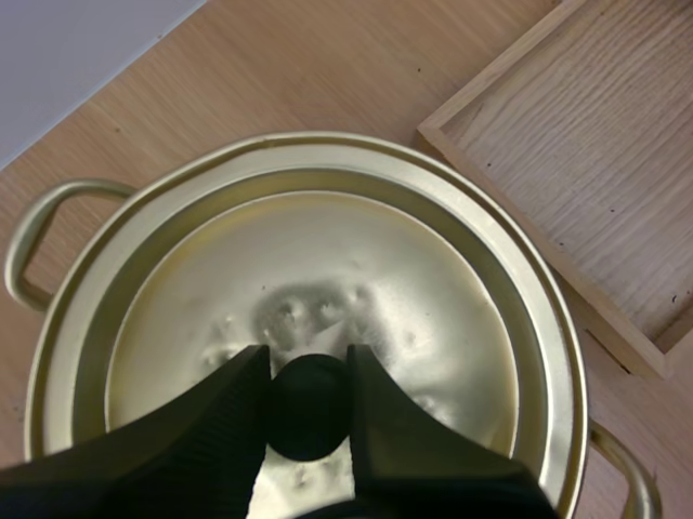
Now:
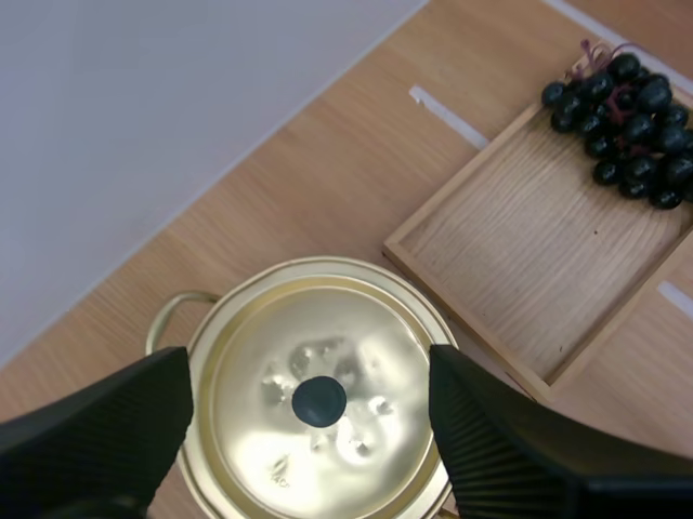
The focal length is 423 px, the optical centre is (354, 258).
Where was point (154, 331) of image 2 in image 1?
[17, 244]
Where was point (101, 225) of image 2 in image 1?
out of view
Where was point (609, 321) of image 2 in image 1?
out of view
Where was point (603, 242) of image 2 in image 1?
out of view
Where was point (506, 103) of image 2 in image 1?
out of view
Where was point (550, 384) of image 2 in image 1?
[665, 351]
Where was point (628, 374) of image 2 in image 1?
out of view
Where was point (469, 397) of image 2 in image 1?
on the gripper
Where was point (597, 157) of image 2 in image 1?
out of view
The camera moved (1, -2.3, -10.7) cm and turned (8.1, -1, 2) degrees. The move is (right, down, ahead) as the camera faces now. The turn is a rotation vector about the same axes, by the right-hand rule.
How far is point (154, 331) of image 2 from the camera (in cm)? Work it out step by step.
Match in image 1: (17, 244)
Lens distortion: small
With the camera's turn undone = (17, 244) rotated by (-8.1, 1, -2) degrees = (27, 315)
Parallax in x = 27 - 154 = -127 px
Pixels from centre = 27 - 354 = -327 px
Depth = (focal length * move right - pixels from centre * move ahead) / parallax = (423 * 1 - (-327) * (-10.7)) / (-127) = (423 - 3498.9) / (-127) = -3075.9 / (-127) = 24.2 cm
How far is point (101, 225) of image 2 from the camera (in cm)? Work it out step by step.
Match in image 1: out of view, so can't triangulate
Depth ≈ 30.1 cm
